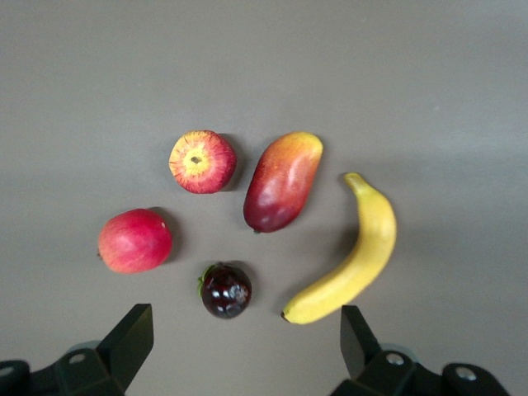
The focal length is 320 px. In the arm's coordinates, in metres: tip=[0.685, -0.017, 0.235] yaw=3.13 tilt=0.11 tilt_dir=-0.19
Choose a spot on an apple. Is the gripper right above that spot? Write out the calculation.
Apple: pixel (202, 162)
Going straight down, the gripper lands at: (279, 238)
Offset right in the picture ≈ -0.073 m
Offset up in the picture ≈ 0.093 m
Picture right, in the arm's axes = (cos(yaw), sin(yaw)) = (cos(3.13), sin(3.13)) = (-1.000, 0.012)
Picture up, in the arm's axes = (-sin(yaw), cos(yaw)) = (-0.012, -1.000)
Move = offset right · picture right + offset up · picture up = -0.073 · (-1.000, 0.012) + 0.093 · (-0.012, -1.000) = (0.072, -0.094) m
Goal = tip + move = (0.685, -0.017) + (0.072, -0.094) = (0.757, -0.111) m
Distance to move = √(0.072² + (-0.094)²) = 0.118 m
Lined up (within 0.02 m)? 0.118 ≥ 0.02, so no
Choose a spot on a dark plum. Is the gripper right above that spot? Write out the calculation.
Dark plum: pixel (227, 289)
Going straight down, the gripper lands at: (279, 238)
Offset right in the picture ≈ -0.055 m
Offset up in the picture ≈ -0.049 m
Picture right, in the arm's axes = (cos(yaw), sin(yaw)) = (cos(3.13), sin(3.13)) = (-1.000, 0.012)
Picture up, in the arm's axes = (-sin(yaw), cos(yaw)) = (-0.012, -1.000)
Move = offset right · picture right + offset up · picture up = -0.055 · (-1.000, 0.012) + (-0.049) · (-0.012, -1.000) = (0.056, 0.048) m
Goal = tip + move = (0.685, -0.017) + (0.056, 0.048) = (0.741, 0.031) m
Distance to move = √(0.056² + 0.048²) = 0.074 m
Lined up (within 0.02 m)? 0.074 ≥ 0.02, so no
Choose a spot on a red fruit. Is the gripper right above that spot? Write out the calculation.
Red fruit: pixel (134, 241)
Going straight down, the gripper lands at: (279, 238)
Offset right in the picture ≈ -0.153 m
Offset up in the picture ≈ 0.010 m
Picture right, in the arm's axes = (cos(yaw), sin(yaw)) = (cos(3.13), sin(3.13)) = (-1.000, 0.012)
Picture up, in the arm's axes = (-sin(yaw), cos(yaw)) = (-0.012, -1.000)
Move = offset right · picture right + offset up · picture up = -0.153 · (-1.000, 0.012) + 0.010 · (-0.012, -1.000) = (0.153, -0.012) m
Goal = tip + move = (0.685, -0.017) + (0.153, -0.012) = (0.838, -0.029) m
Distance to move = √(0.153² + (-0.012)²) = 0.153 m
Lined up (within 0.02 m)? 0.153 ≥ 0.02, so no
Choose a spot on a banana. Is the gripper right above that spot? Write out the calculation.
Banana: pixel (353, 256)
Going straight down, the gripper lands at: (279, 238)
Offset right in the picture ≈ 0.085 m
Offset up in the picture ≈ -0.015 m
Picture right, in the arm's axes = (cos(yaw), sin(yaw)) = (cos(3.13), sin(3.13)) = (-1.000, 0.012)
Picture up, in the arm's axes = (-sin(yaw), cos(yaw)) = (-0.012, -1.000)
Move = offset right · picture right + offset up · picture up = 0.085 · (-1.000, 0.012) + (-0.015) · (-0.012, -1.000) = (-0.085, 0.016) m
Goal = tip + move = (0.685, -0.017) + (-0.085, 0.016) = (0.600, -0.001) m
Distance to move = √((-0.085)² + 0.016²) = 0.086 m
Lined up (within 0.02 m)? 0.086 ≥ 0.02, so no
